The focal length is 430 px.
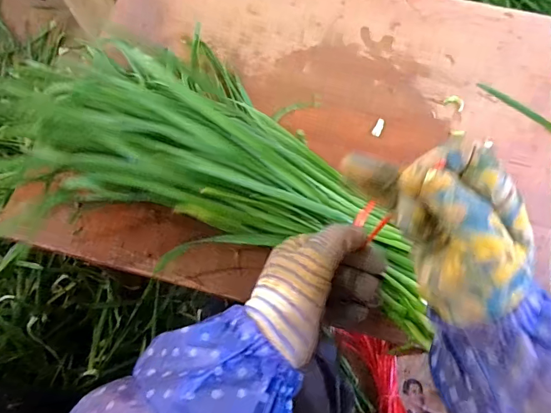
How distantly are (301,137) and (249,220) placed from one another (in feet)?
0.316

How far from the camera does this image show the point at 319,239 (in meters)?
0.308

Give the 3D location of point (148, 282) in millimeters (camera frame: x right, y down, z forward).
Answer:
(-226, 136, 757)

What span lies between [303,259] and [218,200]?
0.321 ft

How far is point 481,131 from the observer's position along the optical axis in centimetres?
51.2

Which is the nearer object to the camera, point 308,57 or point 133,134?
point 133,134

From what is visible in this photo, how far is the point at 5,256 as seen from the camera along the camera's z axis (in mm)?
609

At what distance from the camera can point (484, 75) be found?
1.758ft

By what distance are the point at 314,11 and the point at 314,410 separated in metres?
0.488

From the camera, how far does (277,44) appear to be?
55.3 centimetres

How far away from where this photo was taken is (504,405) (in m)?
0.235

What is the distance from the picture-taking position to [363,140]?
501 mm

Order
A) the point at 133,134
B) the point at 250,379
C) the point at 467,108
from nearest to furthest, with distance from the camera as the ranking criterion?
1. the point at 250,379
2. the point at 133,134
3. the point at 467,108

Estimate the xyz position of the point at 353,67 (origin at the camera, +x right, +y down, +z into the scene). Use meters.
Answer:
(0.100, -0.177, 0.542)

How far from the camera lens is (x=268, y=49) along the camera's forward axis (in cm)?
55.0

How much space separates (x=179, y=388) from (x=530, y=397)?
19.6cm

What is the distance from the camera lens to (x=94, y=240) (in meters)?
0.449

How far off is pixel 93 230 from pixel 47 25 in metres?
0.802

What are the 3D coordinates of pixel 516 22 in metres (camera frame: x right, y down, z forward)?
(0.322, -0.246, 0.571)

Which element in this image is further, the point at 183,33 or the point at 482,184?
the point at 183,33

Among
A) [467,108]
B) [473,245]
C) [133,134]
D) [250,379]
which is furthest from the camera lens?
[467,108]

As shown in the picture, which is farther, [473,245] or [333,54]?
[333,54]

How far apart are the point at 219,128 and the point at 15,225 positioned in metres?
0.252
